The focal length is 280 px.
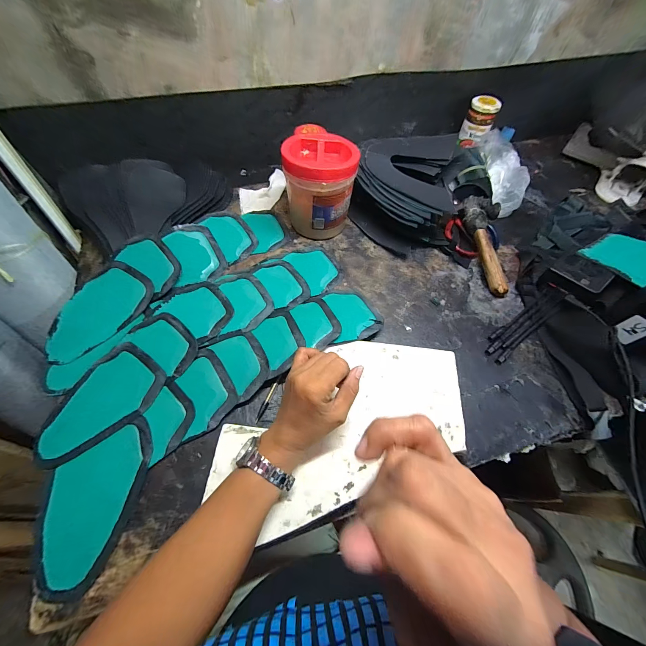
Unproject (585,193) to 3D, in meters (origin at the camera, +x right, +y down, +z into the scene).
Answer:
(0.596, -0.294, 0.638)

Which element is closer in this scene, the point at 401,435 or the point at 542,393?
the point at 401,435

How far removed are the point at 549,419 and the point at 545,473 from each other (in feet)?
2.003

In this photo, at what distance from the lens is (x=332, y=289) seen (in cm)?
47.7

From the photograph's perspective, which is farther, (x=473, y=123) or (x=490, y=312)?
(x=473, y=123)

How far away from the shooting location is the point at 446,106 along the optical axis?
24.76 inches

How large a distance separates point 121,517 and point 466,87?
949 millimetres

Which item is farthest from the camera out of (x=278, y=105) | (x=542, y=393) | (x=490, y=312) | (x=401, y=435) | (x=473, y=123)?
(x=473, y=123)

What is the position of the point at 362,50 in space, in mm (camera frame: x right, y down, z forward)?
(71, -491, 506)

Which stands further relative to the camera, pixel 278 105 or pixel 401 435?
pixel 278 105

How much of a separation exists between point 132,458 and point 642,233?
87.2cm

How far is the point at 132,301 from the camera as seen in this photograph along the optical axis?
42.8cm

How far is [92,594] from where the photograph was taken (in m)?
0.280

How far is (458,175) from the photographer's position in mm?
581

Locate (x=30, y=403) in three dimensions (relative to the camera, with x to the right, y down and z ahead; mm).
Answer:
(-457, 126, 438)

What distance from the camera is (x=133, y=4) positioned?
1.288 ft

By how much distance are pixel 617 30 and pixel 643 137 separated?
0.834ft

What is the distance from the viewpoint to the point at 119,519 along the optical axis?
30.5 centimetres

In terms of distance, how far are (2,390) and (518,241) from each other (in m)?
0.892

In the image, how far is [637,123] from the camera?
2.284ft

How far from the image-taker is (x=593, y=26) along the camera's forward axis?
57.3 centimetres

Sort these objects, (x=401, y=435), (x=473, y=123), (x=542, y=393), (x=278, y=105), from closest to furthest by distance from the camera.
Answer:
(x=401, y=435) < (x=542, y=393) < (x=278, y=105) < (x=473, y=123)

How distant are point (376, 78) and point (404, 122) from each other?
0.380 ft
